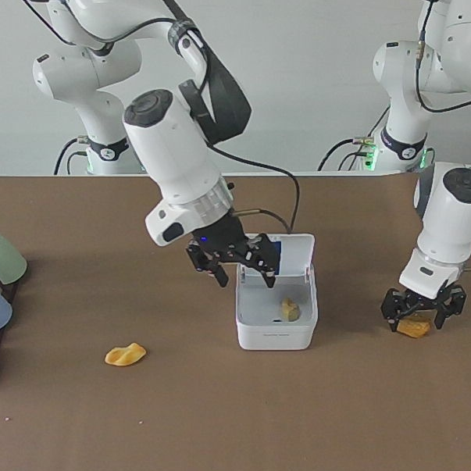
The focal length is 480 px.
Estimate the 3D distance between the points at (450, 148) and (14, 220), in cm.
169.8
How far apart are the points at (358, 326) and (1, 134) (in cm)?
162.2
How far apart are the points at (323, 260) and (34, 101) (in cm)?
132.3
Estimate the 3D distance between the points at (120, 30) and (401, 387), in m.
0.784
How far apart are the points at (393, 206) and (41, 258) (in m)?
0.837
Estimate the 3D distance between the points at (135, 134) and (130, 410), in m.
0.525
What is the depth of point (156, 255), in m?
1.092
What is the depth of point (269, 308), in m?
1.010
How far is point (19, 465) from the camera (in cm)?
82.2
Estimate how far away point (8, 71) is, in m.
1.654
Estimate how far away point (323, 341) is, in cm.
96.9
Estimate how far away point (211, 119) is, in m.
0.670
